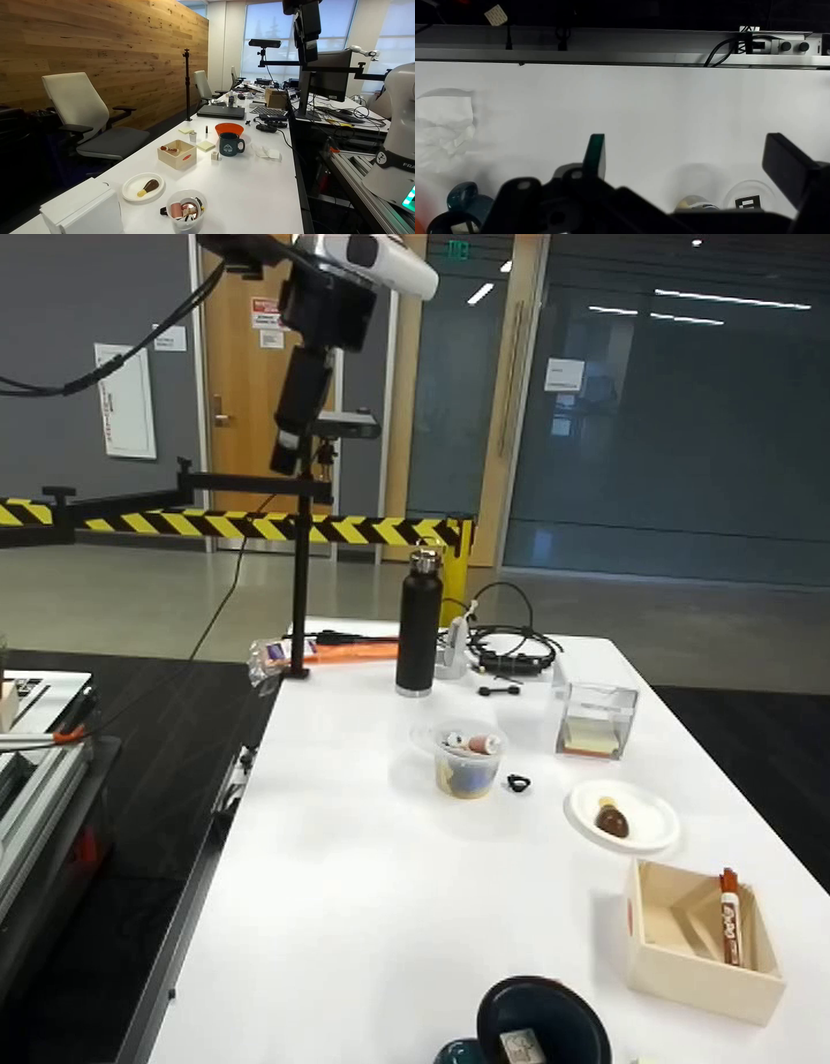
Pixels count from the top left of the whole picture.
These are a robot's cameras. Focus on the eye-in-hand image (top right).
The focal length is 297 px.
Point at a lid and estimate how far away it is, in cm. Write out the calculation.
Pixel: (748, 198)
Edges: (727, 193), (774, 196)
Size in the image = √((774 - 727)² + (196 - 193)²) = 47 px
Actual size ≈ 10.4 cm
Depth = focal length × actual size / size in the image = 297 × 10.4 / 47 = 65.7 cm
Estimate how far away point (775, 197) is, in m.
0.644
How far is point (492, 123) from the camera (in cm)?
60.1
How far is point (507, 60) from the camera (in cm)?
61.1
